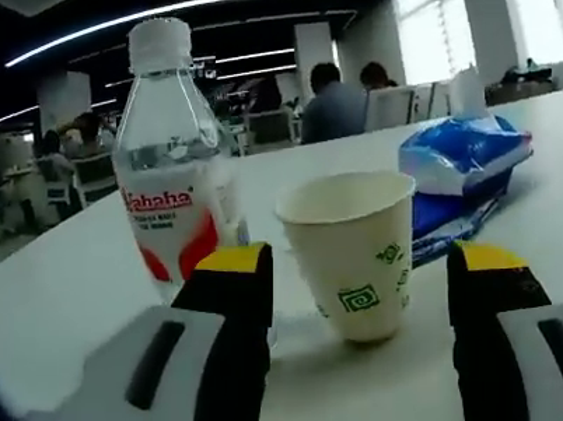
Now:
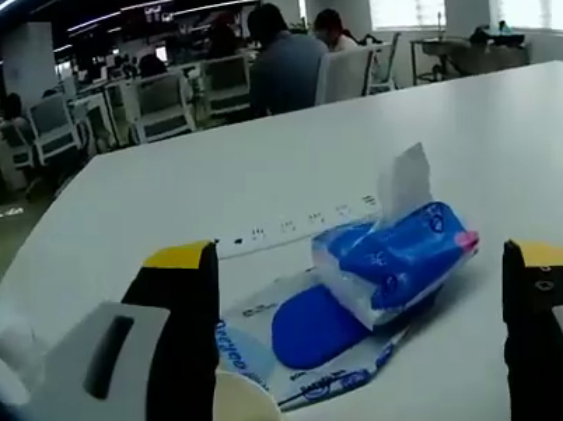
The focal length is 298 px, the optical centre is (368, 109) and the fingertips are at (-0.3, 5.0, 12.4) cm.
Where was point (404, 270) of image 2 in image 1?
[481, 140]
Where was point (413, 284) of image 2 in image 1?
[490, 152]
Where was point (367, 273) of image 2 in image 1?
[452, 148]
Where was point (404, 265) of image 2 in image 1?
[480, 135]
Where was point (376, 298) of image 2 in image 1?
[460, 167]
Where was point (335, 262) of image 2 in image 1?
[423, 149]
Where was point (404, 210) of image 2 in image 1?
[470, 113]
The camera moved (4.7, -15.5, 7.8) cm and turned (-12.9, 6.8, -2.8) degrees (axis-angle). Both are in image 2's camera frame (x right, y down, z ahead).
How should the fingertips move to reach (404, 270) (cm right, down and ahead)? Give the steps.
In image 1: (481, 140)
Lens distortion: too large to triangulate
Depth ≈ 20.6 cm
Right of the camera ≈ 2.8 cm
Down from the camera ≈ 12.6 cm
Offset = (right, down, depth) - fingertips = (2.8, 12.6, 20.6) - (-0.3, 5.0, 12.4) = (3.1, 7.6, 8.2) cm
Between the fingers? no
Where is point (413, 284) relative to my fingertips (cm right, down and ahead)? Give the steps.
In image 1: (490, 152)
Lens distortion: too large to triangulate
Depth ≈ 20.4 cm
Right of the camera ≈ 3.6 cm
Down from the camera ≈ 13.9 cm
Offset = (right, down, depth) - fingertips = (3.6, 13.9, 20.4) - (-0.3, 5.0, 12.4) = (3.9, 8.9, 8.0) cm
Between the fingers? no
